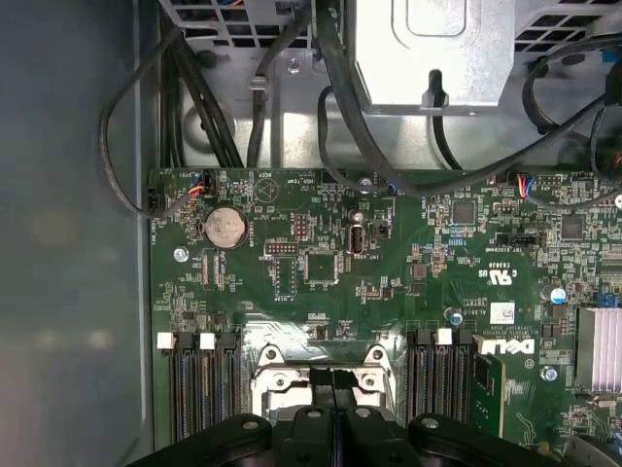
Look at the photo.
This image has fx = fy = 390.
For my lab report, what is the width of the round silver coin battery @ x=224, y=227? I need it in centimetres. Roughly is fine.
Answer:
2 cm
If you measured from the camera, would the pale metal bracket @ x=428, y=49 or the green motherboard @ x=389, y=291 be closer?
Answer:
the pale metal bracket
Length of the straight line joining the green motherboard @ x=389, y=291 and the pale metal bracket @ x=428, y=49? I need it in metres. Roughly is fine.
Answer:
0.12 m
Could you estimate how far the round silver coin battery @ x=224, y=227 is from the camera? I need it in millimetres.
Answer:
195 mm
